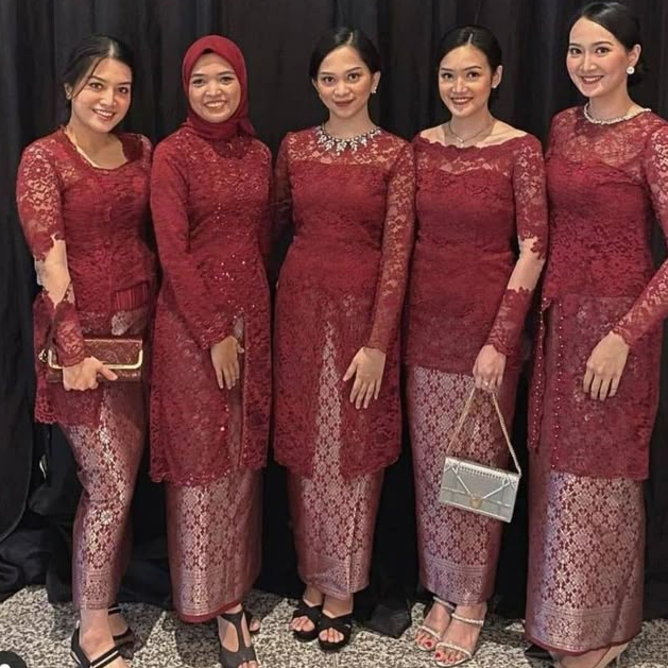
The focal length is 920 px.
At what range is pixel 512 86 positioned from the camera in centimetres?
234

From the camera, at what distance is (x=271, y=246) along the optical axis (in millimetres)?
2226

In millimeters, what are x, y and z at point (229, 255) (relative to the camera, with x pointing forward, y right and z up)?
(2053, -233, 176)

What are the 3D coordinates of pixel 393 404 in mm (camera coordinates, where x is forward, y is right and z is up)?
(2179, 141, -167)

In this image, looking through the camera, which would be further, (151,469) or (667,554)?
(667,554)

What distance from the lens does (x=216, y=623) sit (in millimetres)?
2350

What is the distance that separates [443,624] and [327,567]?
0.33m

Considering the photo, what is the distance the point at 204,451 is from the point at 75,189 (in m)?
0.64

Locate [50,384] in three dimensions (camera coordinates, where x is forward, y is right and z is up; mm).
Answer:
(2035, -626, -113)

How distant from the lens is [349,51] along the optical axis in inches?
79.8

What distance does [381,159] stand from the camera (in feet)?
6.79

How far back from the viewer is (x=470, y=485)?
6.88ft

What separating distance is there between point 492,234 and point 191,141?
2.29 ft

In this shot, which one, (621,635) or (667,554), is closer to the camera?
(621,635)

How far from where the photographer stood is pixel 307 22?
237cm

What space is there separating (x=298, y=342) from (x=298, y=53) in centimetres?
79

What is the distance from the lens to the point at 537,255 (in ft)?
6.63

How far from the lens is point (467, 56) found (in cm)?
200

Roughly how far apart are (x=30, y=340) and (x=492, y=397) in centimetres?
125

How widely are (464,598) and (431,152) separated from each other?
3.55ft

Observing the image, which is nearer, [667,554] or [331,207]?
[331,207]
